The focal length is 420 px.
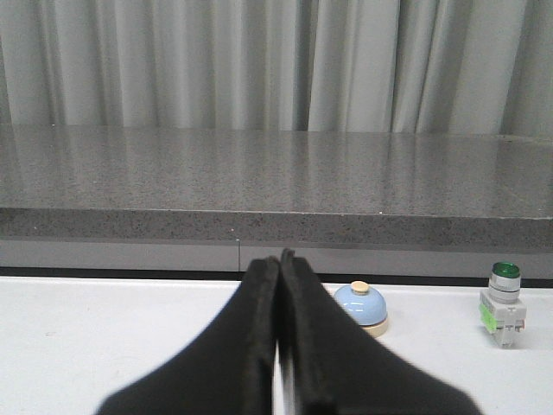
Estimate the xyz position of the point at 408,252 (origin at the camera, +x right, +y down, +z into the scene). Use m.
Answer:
(0.165, 0.081, 0.534)

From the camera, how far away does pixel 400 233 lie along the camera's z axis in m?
0.523

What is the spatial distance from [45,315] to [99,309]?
0.057 m

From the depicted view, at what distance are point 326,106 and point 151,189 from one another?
63.1cm

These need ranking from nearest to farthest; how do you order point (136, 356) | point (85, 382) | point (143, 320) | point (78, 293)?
point (85, 382) → point (136, 356) → point (143, 320) → point (78, 293)

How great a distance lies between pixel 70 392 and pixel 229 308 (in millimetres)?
355

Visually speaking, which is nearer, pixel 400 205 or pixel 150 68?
pixel 400 205

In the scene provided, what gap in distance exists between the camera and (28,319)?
0.466m

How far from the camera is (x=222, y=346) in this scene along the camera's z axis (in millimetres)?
75

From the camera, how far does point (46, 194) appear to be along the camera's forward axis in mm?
580

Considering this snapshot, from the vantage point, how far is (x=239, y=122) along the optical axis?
3.698ft

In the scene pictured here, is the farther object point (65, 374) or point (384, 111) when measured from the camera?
point (384, 111)

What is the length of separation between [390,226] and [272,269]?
0.431 meters

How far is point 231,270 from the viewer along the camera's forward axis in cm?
54.8

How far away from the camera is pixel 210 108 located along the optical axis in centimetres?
115.7

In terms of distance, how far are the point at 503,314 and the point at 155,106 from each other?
0.995 m

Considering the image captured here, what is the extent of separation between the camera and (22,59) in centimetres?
111.0

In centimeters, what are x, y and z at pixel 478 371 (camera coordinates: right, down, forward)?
(18.7, 17.0, 39.7)

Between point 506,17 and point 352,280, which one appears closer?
point 352,280

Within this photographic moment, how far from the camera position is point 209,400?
0.058m

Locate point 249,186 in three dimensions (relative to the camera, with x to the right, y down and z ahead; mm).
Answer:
(-42, -3, 629)

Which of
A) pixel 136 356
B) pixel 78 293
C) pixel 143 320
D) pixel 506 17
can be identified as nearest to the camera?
pixel 136 356

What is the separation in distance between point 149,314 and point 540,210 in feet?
1.606
